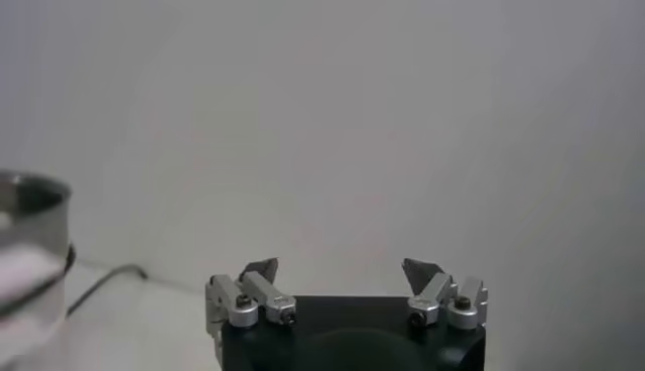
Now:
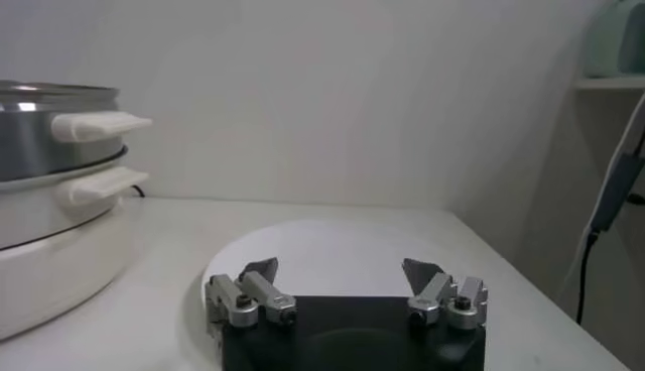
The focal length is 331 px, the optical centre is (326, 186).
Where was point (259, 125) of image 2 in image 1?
[275, 220]
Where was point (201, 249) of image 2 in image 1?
out of view
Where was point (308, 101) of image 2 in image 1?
[337, 199]
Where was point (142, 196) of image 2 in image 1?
[144, 277]
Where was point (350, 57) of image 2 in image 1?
[394, 151]
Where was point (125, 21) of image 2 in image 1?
[149, 94]
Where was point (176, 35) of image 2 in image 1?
[196, 111]
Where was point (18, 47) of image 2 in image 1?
[56, 116]
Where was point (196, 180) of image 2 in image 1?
[200, 272]
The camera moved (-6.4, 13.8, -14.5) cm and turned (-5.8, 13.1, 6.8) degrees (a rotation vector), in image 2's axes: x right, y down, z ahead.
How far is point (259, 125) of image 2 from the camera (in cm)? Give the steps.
In image 1: (275, 220)
Lens distortion: small
Without the rotation = (275, 220) rotated by (5.8, -13.1, -6.8) degrees = (197, 198)
Shift in y = 198 - 125 = 73 px
Pixels from centre = 198 - 186 = 12 px
Depth = (focal length * move down - pixels from centre * move ahead) / shift = (331 * 13.8 - 12 * (-14.5)) / 73 = (4567.8 - (-174)) / 73 = 4741.8 / 73 = 65.0 cm
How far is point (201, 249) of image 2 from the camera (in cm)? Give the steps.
In image 1: out of view, so can't triangulate
Estimated depth ~ 48.1 cm
